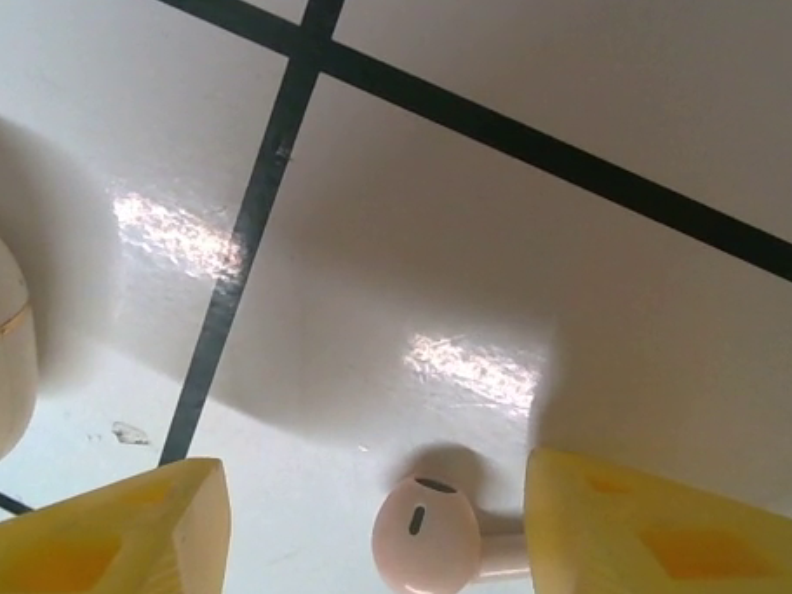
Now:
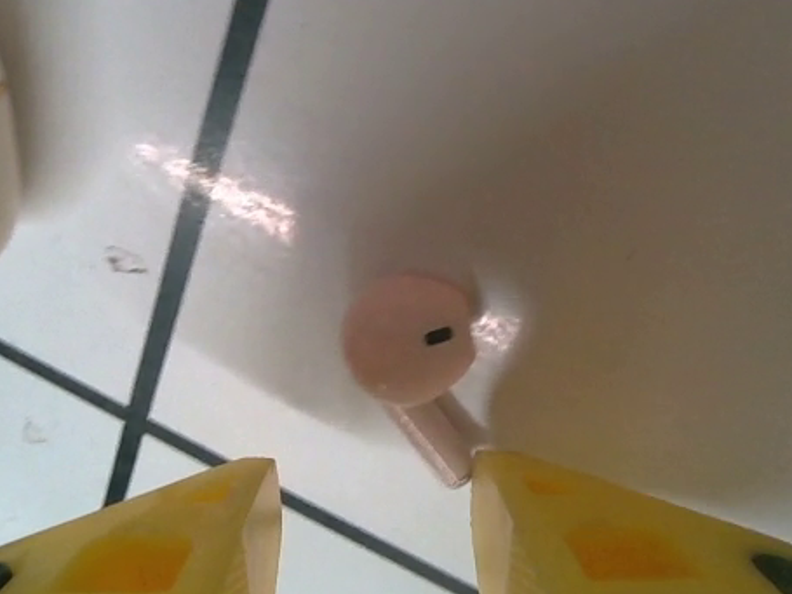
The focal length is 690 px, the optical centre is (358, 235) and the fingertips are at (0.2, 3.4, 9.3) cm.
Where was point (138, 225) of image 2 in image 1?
[142, 405]
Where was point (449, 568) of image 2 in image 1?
out of view
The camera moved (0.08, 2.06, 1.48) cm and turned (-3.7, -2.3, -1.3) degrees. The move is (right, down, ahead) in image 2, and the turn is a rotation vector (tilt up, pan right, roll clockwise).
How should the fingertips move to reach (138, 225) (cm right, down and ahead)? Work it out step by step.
In image 1: (142, 405)
Lens distortion: small
With the camera's turn undone = (142, 405) rotated by (3.7, 2.3, 1.3) degrees = (172, 352)
Disparity in y = 352 - 225 = 127 px
Pixels from centre = 352 - 235 = 117 px
Depth = (focal length * move down - pixels from centre * move ahead) / disparity = (690 * 2.06 - 117 * 1.48) / 127 = (1421.4 - 173.16) / 127 = 1248.24 / 127 = 9.8 cm
Right of the camera = (x - centre x) * depth / focal length = (138 - 358) * 9.8 / 690 = -3.1 cm
Down from the camera = (y - centre y) * depth / focal length = (225 - 235) * 9.8 / 690 = -0.1 cm
From the fingertips = (right, down, depth) - fingertips = (-3.1, -0.1, 9.8) - (0.2, 3.4, 9.3) = (-3.3, -3.5, 0.5) cm
Between the fingers? no
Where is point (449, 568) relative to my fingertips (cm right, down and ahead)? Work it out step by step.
In image 1: out of view, so can't triangulate
Depth by eye ~ 11.0 cm
Right of the camera = (x - centre x) * depth / focal length = (449 - 358) * 11.0 / 690 = 1.5 cm
Down from the camera = (y - centre y) * depth / focal length = (568 - 235) * 11.0 / 690 = 5.3 cm
From the fingertips = (right, down, depth) - fingertips = (1.5, 5.3, 11.0) - (0.2, 3.4, 9.3) = (1.3, 1.9, 1.7) cm
Between the fingers? no
